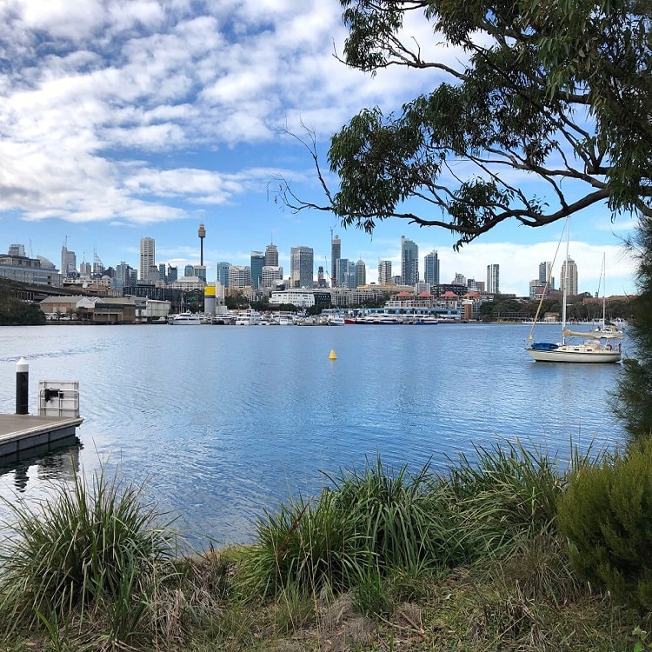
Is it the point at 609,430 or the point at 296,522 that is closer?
the point at 296,522

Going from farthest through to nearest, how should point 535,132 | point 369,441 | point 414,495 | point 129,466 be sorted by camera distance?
point 369,441 > point 129,466 > point 535,132 > point 414,495

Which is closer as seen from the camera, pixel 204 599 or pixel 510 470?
pixel 204 599

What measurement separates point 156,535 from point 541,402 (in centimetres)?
2739

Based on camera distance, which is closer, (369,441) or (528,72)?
(528,72)

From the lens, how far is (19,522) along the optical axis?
596cm

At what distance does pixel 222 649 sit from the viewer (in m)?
4.12

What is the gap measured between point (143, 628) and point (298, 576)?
4.40 ft

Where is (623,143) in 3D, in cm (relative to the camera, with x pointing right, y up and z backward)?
(294, 181, -586)

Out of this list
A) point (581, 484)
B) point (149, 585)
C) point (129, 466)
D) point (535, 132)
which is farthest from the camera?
point (129, 466)

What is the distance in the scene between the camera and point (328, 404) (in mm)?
28844

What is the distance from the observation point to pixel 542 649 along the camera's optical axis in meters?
3.74

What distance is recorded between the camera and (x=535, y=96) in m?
8.30

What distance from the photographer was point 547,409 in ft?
92.1

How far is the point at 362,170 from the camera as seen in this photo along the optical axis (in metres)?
8.98

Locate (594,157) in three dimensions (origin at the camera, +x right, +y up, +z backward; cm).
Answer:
(316, 198, -700)

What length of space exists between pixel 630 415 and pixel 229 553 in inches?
251

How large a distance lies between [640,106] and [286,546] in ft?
18.3

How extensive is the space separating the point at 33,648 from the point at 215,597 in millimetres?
1468

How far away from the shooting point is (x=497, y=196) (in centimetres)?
923

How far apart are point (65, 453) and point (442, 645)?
15927 mm

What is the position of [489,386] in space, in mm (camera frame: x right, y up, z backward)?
(10077, -3735, -36688)

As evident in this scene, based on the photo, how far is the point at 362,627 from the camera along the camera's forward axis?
14.3 feet
